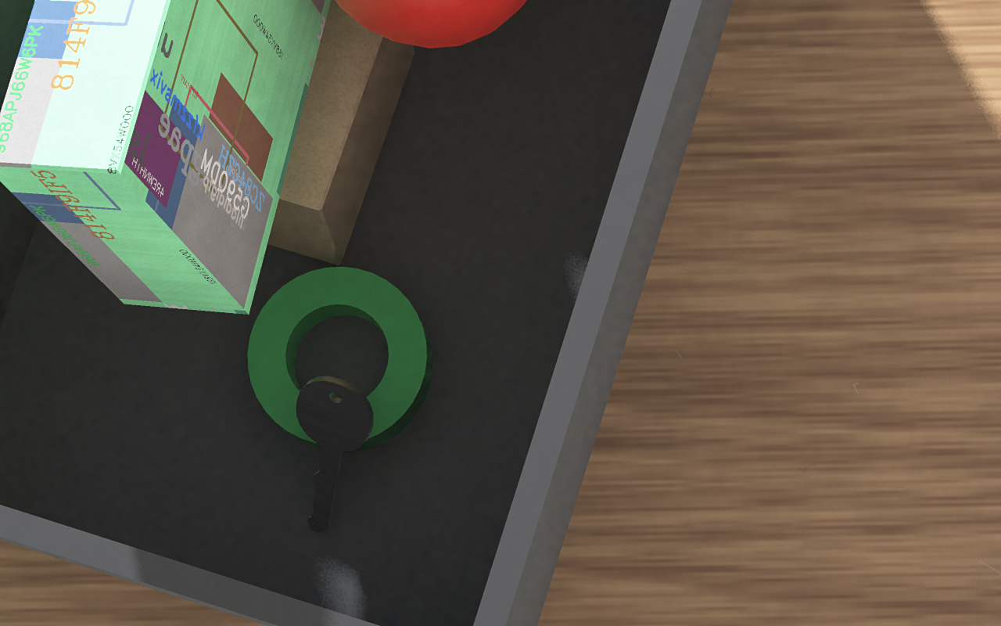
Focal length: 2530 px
The estimated depth of the spot at pixel <166, 293> from the camera is 69.9 centimeters.
The spot at pixel <561, 294> lies at a distance from the spot at pixel <166, 293> of about 14.9 centimeters.
The camera is separated from the spot at pixel <698, 619> by 78.0 centimeters.
The distance between the lens and the spot at pixel <412, 52> is 81.0 centimeters.
The distance between the lens and the spot at pixel <561, 294> is 79.8 centimeters.
